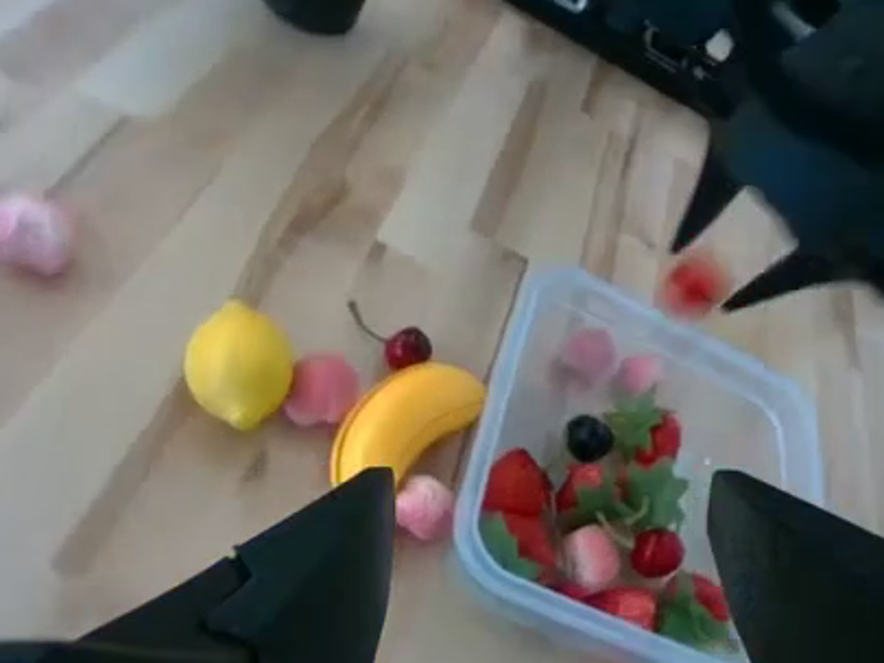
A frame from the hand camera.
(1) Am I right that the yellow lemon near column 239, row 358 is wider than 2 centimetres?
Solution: Yes.
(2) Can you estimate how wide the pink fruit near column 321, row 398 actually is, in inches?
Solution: 1.2 inches.
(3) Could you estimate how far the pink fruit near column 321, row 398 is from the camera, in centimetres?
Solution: 30.8 centimetres.
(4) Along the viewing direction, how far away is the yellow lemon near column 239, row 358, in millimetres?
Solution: 286 millimetres.
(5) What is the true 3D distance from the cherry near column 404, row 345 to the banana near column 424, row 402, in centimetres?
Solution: 3.9 centimetres.
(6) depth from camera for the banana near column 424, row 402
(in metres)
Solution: 0.320 metres.
